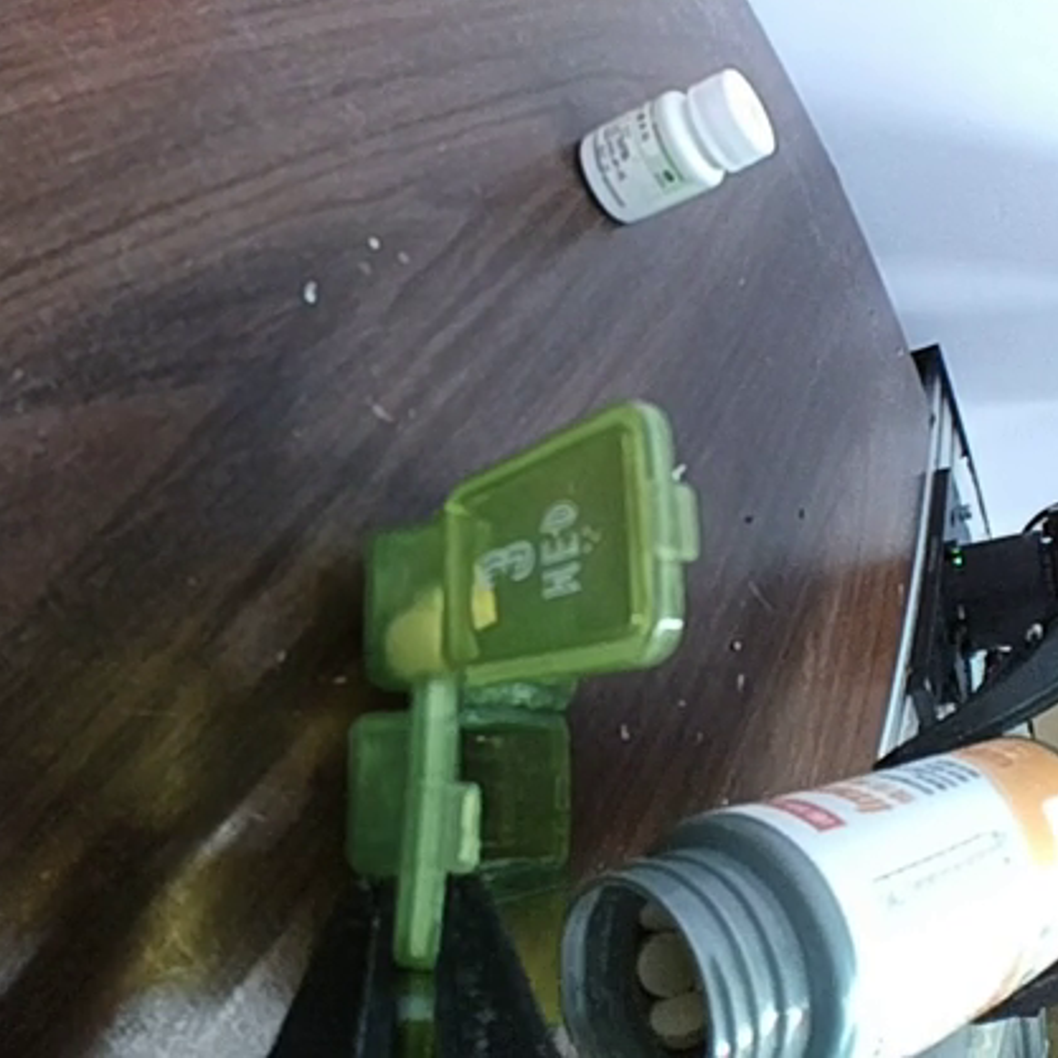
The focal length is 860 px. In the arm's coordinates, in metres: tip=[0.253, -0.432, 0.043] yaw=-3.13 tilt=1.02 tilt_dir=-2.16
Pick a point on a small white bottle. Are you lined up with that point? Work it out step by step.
Small white bottle: at (668, 150)
Spot straight below the gripper: (260, 886)
Error right in the picture ≈ 0.091 m
Error up in the picture ≈ 0.172 m
Picture right, in the arm's axes = (cos(yaw), sin(yaw)) = (cos(-3.13), sin(-3.13)) = (-1.000, -0.012)
Picture up, in the arm's axes = (-sin(yaw), cos(yaw)) = (0.012, -1.000)
Move = error right · picture right + error up · picture up = 0.091 · (-1.000, -0.012) + 0.172 · (0.012, -1.000) = (-0.089, -0.173) m
Goal = tip + move = (0.253, -0.432) + (-0.089, -0.173) = (0.164, -0.605) m
Length of the move = √((-0.089)² + (-0.173)²) = 0.195 m
Lined up (within 0.02 m)? 0.195 ≥ 0.02, so no
